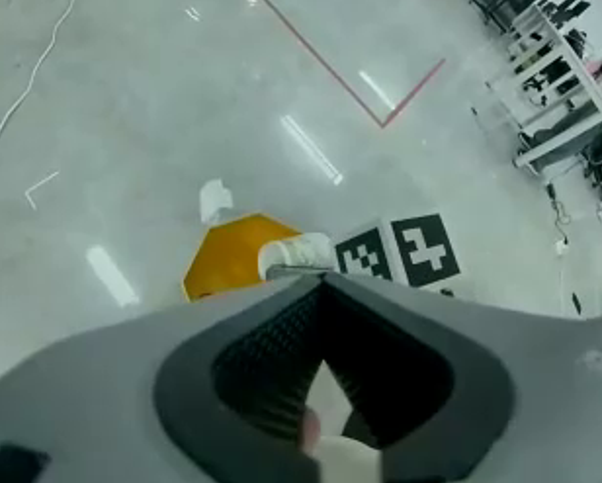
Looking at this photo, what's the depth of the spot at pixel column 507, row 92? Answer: ~234 cm
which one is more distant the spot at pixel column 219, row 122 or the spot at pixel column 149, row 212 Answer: the spot at pixel column 219, row 122
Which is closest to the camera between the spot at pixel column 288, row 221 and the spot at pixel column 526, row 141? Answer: the spot at pixel column 288, row 221
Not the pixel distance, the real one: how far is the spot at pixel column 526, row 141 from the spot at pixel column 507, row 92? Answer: ~77 cm
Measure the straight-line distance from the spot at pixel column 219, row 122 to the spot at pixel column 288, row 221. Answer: ~36 cm
